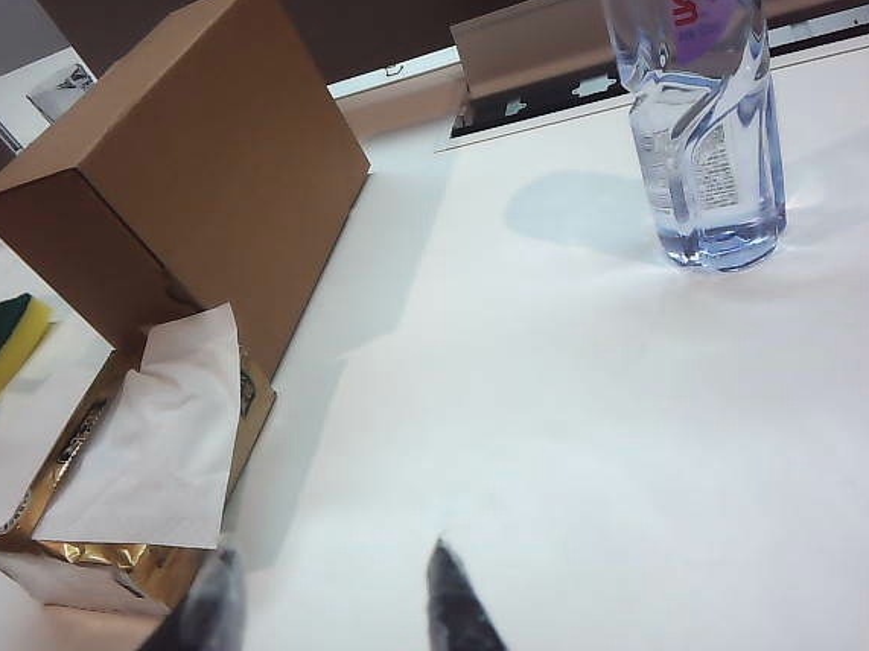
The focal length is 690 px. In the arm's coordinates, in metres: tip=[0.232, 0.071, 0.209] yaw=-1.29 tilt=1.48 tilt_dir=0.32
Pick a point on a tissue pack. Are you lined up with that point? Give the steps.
Tissue pack: at (95, 575)
Spot straight below the gripper: below the image
Gap right in the image ~ -0.208 m
Gap up in the image ~ 0.117 m
Image right, in the arm's axes = (cos(yaw), sin(yaw)) = (cos(-1.29), sin(-1.29)) = (0.277, -0.961)
Image up, in the arm's axes = (-sin(yaw), cos(yaw)) = (0.961, 0.277)
Move = gap right * image right + gap up * image up = -0.208 * (0.277, -0.961) + 0.117 * (0.961, 0.277) = (0.055, 0.232) m
New position = tip + move = (0.232, 0.071) + (0.055, 0.232) = (0.287, 0.303) m
Distance to move = sqrt(0.055**2 + 0.232**2) = 0.238 m
Lined up (within 0.02 m)? 0.238 >= 0.02, so no
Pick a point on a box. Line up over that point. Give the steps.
Box: at (195, 186)
Spot straight below the gripper: below the image
Gap right in the image ~ -0.150 m
Gap up in the image ~ 0.293 m
Image right, in the arm's axes = (cos(yaw), sin(yaw)) = (cos(-1.29), sin(-1.29)) = (0.277, -0.961)
Image up, in the arm's axes = (-sin(yaw), cos(yaw)) = (0.961, 0.277)
Move = gap right * image right + gap up * image up = -0.150 * (0.277, -0.961) + 0.293 * (0.961, 0.277) = (0.240, 0.225) m
New position = tip + move = (0.232, 0.071) + (0.240, 0.225) = (0.472, 0.296) m
Distance to move = sqrt(0.240**2 + 0.225**2) = 0.329 m
Already lined up (within 0.02 m)? 0.329 >= 0.02, so no
